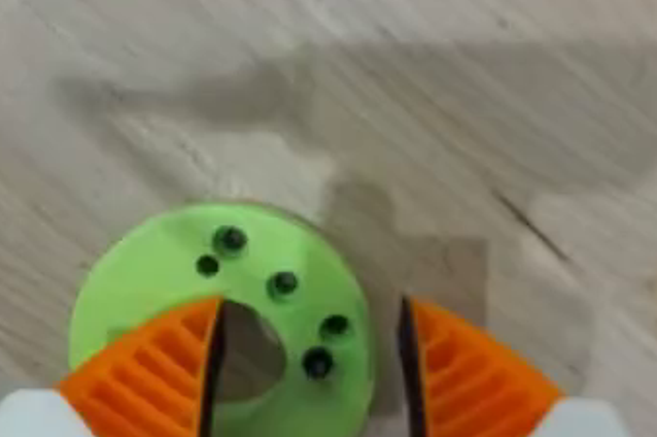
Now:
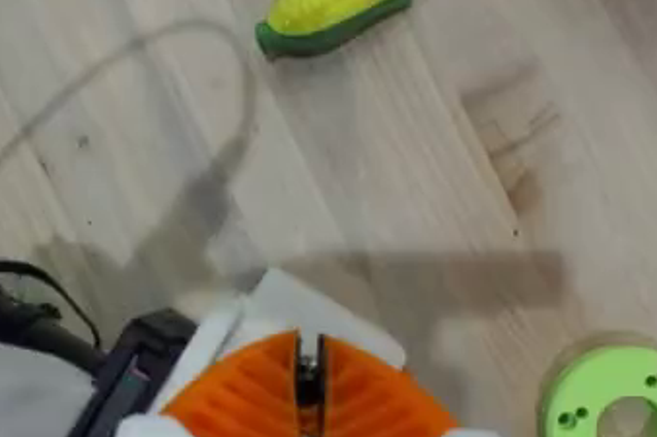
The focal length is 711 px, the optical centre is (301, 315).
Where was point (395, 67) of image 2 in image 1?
out of view
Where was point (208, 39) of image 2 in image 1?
out of view
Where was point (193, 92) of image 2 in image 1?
out of view
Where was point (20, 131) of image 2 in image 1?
out of view
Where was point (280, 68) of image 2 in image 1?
out of view
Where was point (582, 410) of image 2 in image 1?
hidden
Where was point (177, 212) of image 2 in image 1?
out of view
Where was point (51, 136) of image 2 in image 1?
out of view
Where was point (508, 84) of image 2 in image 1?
out of view
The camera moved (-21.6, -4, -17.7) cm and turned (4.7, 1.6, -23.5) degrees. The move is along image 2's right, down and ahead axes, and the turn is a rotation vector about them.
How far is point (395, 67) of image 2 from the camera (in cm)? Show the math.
Match in image 1: out of view, so can't triangulate
Depth ≈ 39.6 cm
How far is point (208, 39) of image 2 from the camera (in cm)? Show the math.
Match in image 1: out of view, so can't triangulate
Depth ≈ 40.0 cm
